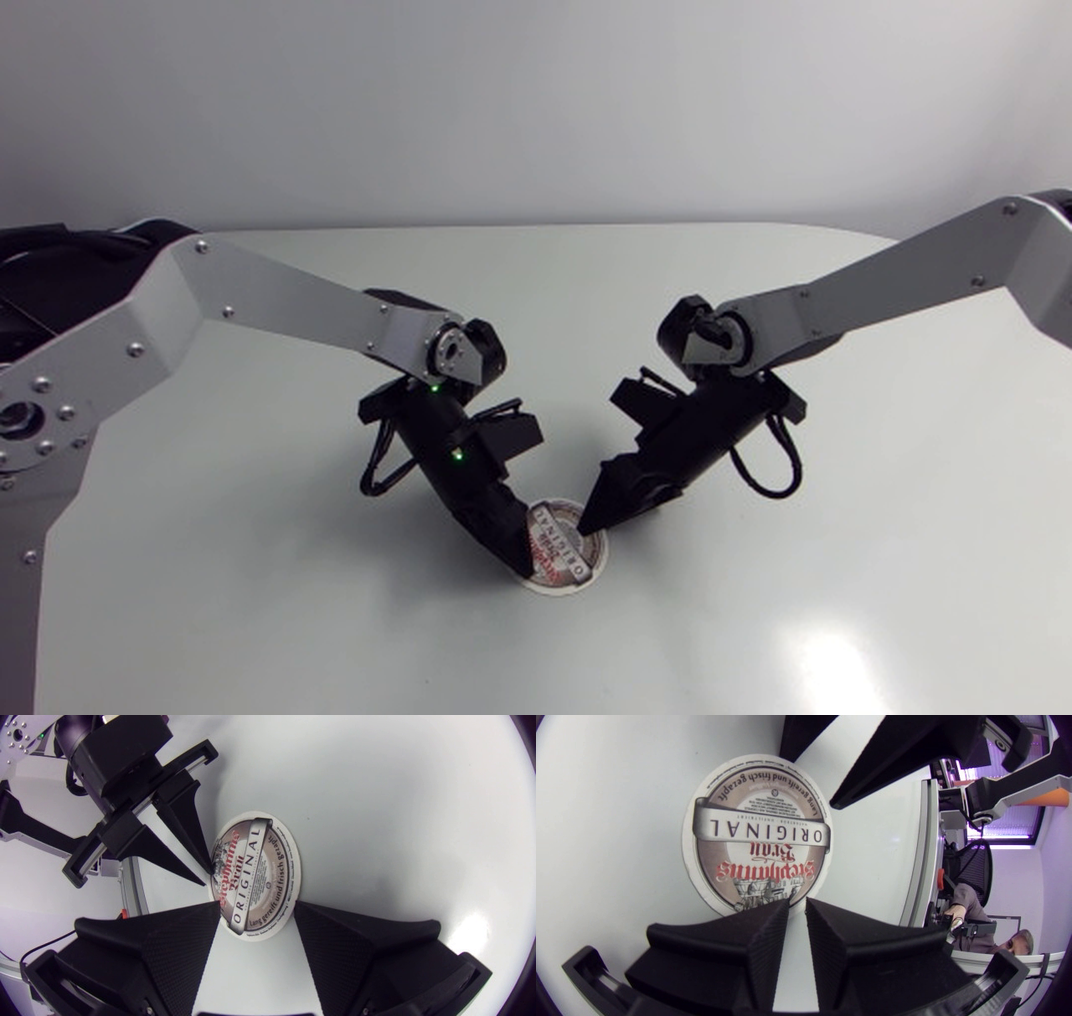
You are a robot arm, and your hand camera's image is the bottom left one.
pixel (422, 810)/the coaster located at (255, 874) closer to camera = pixel (422, 810)
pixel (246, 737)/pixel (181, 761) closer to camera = pixel (181, 761)
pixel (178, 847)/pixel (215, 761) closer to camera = pixel (215, 761)
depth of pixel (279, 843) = 5.1 inches
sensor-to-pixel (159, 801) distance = 5.1 inches
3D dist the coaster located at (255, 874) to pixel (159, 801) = 3.7 inches
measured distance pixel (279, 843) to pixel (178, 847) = 6.4 inches
